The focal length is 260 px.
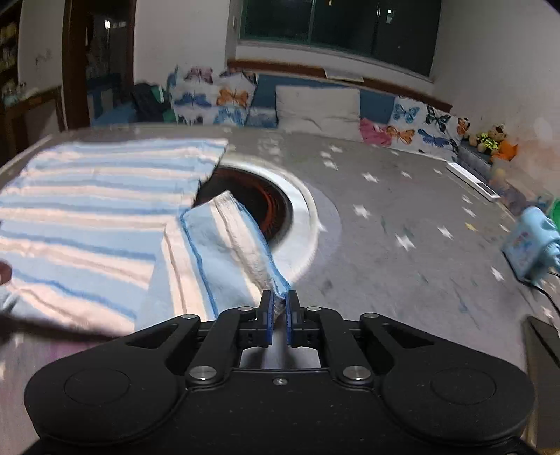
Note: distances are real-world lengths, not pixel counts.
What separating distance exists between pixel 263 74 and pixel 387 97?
920 mm

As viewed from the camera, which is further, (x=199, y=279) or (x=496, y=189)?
(x=496, y=189)

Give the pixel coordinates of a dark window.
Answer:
(336, 24)

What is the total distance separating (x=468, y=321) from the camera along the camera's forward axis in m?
0.194

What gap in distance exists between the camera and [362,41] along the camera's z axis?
2.035m

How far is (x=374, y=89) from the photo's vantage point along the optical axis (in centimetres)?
181.3

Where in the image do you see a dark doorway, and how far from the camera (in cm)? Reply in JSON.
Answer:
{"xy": [97, 59], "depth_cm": 241.5}

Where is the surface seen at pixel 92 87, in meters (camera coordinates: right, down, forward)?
(-2.224, -1.727, 2.112)

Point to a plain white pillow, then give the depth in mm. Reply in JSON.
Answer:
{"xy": [316, 106], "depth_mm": 1601}

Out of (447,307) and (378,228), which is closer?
(447,307)

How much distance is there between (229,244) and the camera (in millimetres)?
210

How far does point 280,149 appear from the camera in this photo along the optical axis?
1.523 ft

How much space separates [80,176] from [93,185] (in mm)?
56

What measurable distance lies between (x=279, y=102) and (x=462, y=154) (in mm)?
1391

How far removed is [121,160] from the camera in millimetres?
370

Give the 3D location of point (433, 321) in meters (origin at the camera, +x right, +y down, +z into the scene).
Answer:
(0.133, 0.077, 0.195)

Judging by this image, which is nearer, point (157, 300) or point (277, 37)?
point (157, 300)

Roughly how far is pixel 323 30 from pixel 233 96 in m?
1.384

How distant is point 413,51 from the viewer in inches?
79.67

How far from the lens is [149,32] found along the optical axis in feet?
4.598

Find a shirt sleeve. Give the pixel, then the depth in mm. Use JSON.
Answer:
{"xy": [223, 252], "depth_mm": 208}
